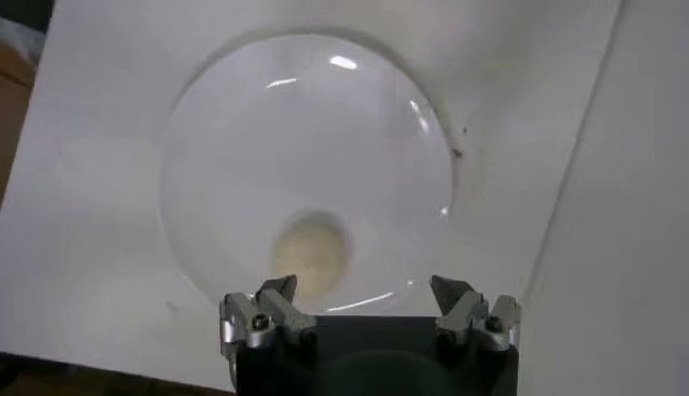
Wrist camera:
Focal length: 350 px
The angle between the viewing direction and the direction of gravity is 10°.
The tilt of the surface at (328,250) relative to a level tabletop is 6°.
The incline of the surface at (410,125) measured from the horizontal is 26°.
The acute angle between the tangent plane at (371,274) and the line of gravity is 89°.
